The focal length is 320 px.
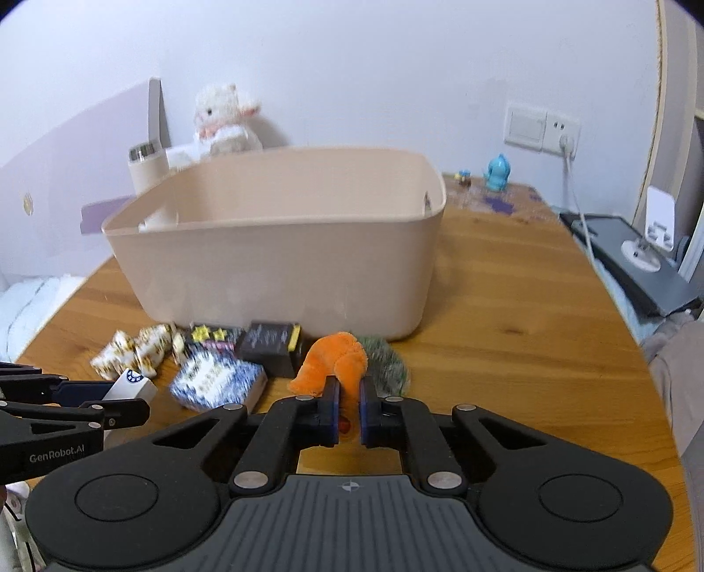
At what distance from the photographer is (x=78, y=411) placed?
0.124 metres

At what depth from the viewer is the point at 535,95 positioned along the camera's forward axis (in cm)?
48.5

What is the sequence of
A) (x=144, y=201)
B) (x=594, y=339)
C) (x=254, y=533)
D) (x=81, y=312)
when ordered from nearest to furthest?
(x=254, y=533), (x=594, y=339), (x=144, y=201), (x=81, y=312)

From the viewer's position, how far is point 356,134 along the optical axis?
0.625 m

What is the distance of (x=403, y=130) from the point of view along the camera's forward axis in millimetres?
602

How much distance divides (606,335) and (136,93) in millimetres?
1013

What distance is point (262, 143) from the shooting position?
0.666 meters

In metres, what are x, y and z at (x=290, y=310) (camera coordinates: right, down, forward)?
(-0.046, 0.001, 0.250)

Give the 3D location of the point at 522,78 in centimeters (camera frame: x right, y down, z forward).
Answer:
(34.5, -46.3, 46.9)

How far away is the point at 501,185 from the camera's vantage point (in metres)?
0.561

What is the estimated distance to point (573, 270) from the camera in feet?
1.177

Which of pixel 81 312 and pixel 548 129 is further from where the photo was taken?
pixel 548 129

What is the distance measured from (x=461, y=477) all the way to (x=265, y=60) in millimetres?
763

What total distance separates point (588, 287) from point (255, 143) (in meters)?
0.652

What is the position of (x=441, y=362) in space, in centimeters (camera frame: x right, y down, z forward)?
(7.4, 4.4, 26.0)

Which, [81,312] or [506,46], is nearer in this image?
[81,312]

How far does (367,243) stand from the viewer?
20.3 centimetres

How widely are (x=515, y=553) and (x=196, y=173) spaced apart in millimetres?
449

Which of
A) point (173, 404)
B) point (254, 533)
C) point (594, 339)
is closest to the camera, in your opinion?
point (254, 533)

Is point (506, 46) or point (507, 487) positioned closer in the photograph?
point (507, 487)

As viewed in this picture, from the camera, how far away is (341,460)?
20.0 centimetres

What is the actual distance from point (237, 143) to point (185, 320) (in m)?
0.443

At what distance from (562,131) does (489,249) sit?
1.378ft
